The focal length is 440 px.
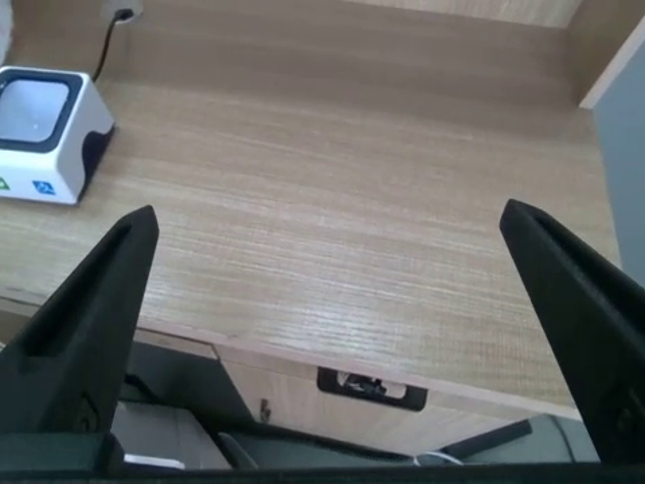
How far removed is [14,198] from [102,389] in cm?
42.1

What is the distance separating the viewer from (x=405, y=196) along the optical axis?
437mm

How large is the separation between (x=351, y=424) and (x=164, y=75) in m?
0.56

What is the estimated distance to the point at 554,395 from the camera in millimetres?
357

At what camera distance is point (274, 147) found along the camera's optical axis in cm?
45.9

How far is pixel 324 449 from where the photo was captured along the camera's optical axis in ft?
3.16

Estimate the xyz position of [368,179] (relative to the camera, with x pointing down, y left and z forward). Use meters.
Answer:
(-0.063, -0.046, 0.445)

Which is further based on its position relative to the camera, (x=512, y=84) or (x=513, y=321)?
(x=512, y=84)

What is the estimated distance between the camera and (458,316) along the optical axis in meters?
0.38

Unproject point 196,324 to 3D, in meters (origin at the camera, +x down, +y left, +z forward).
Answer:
(0.068, 0.104, 0.357)

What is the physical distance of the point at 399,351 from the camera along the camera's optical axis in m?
0.36

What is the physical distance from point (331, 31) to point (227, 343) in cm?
42.2

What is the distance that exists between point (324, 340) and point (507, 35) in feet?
1.57

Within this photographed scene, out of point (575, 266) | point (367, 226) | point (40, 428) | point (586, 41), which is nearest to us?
point (40, 428)

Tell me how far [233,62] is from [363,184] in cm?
23.6

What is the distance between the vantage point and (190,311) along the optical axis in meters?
0.36

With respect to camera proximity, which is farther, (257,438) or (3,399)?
(257,438)

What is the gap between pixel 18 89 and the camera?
39.1 centimetres

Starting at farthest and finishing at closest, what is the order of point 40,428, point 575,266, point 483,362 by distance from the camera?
1. point 483,362
2. point 575,266
3. point 40,428

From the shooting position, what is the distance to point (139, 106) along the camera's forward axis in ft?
1.56

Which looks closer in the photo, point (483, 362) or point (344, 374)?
point (483, 362)

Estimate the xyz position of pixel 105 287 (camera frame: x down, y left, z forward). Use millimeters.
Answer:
(9, 45, 87)

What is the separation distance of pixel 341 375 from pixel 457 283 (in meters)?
0.14
